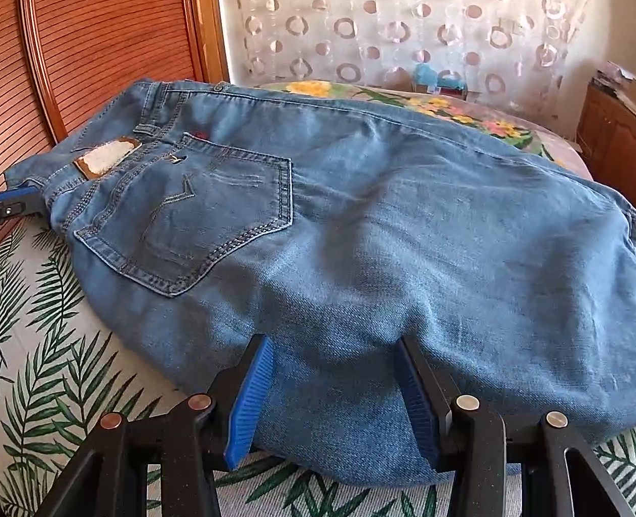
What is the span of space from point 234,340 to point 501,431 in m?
0.131

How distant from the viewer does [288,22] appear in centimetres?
168.5

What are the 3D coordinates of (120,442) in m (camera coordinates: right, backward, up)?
(-0.052, -0.064, -0.047)

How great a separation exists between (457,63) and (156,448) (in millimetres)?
2129

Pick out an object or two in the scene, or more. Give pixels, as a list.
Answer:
- leaf-print bedspread [47,349]

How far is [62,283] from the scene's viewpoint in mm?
258

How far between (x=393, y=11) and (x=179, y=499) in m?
2.131

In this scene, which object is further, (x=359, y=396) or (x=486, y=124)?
(x=486, y=124)

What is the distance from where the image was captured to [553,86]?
138.0 cm

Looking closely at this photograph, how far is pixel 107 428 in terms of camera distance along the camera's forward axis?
67 mm

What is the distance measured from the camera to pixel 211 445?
0.068 meters

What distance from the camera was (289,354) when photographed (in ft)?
0.503

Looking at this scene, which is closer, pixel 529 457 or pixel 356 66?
pixel 529 457

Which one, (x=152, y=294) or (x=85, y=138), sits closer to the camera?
(x=152, y=294)

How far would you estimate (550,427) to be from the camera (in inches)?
2.46

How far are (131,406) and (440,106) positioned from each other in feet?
4.447

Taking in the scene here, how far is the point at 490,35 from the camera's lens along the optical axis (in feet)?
4.471

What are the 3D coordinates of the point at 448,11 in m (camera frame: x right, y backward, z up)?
(0.735, -1.370, 1.452)
